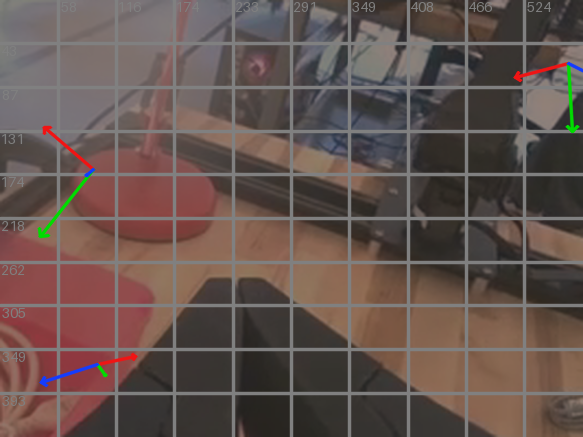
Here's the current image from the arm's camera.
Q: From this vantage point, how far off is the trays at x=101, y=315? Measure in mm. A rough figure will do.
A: 510 mm
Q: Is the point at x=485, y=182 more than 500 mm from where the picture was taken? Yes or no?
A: Yes
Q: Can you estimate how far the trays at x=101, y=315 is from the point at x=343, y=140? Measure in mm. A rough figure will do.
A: 2270 mm
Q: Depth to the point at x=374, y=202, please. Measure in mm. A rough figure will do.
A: 812 mm
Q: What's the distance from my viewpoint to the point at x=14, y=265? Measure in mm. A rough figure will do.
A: 513 mm
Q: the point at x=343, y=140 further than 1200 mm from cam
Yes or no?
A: Yes
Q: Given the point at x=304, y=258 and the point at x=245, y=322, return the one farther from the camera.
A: The point at x=304, y=258
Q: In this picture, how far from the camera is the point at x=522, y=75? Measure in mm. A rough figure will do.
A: 687 mm
